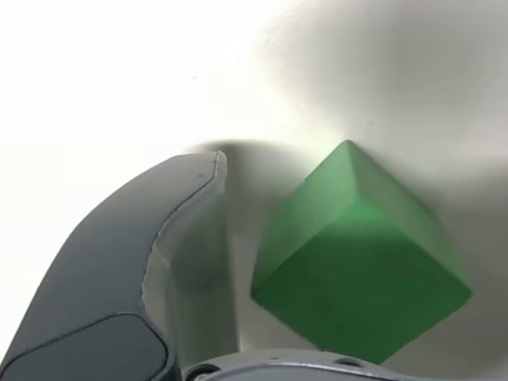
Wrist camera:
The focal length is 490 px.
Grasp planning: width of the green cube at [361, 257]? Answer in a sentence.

Width-wise, the green cube at [361, 257] comes in at 52mm.

